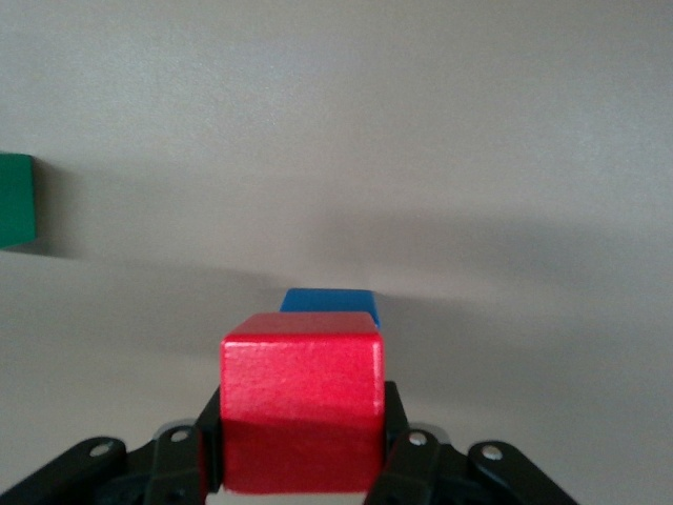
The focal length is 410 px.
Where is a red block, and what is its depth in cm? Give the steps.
Location: (302, 388)
Endpoints: (221, 402), (383, 402)
Apparent size = 383 - 221 = 162 px
Actual size: about 5.0 cm
Distance from the camera = focal length * actual size / apparent size = 410 * 5.0 / 162 = 12.7 cm
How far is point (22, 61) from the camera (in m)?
0.208
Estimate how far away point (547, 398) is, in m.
0.239
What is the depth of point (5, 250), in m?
0.230
